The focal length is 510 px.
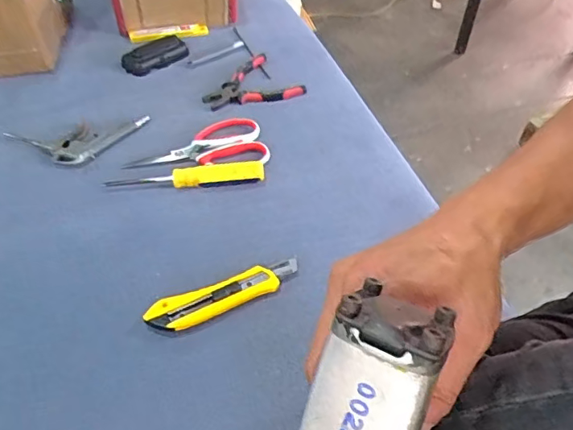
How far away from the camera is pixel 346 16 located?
2488 millimetres

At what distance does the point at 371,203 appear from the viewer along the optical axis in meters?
0.66

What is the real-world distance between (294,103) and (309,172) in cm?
14.9

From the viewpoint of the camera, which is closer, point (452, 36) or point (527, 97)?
point (527, 97)

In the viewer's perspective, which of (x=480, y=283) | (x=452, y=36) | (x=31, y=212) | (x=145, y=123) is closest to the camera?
(x=480, y=283)

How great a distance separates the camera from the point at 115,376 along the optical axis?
47.5cm

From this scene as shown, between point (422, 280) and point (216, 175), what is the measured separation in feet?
1.40

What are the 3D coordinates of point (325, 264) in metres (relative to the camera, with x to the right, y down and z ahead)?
(0.044, 0.056, 0.575)

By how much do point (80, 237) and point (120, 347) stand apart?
159 mm

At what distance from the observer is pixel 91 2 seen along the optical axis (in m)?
0.95

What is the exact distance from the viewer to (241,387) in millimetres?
474

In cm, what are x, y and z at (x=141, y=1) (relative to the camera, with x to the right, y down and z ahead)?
(-24.5, -36.0, 85.1)

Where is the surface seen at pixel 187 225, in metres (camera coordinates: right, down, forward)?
(-0.120, 0.012, 0.611)

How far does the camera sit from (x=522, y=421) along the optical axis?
0.33 meters

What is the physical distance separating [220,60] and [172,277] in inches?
17.54

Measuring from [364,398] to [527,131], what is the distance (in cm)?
185.8

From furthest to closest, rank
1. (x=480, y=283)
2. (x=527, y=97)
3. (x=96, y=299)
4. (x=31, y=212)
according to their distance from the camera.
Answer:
(x=527, y=97)
(x=31, y=212)
(x=96, y=299)
(x=480, y=283)

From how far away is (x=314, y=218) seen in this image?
2.065ft

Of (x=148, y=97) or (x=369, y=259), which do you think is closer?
(x=369, y=259)

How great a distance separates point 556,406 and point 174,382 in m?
0.31

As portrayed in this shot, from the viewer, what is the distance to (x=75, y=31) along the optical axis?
0.86 metres

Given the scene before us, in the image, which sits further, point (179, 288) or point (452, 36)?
point (452, 36)

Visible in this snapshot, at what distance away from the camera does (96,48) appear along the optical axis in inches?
33.42
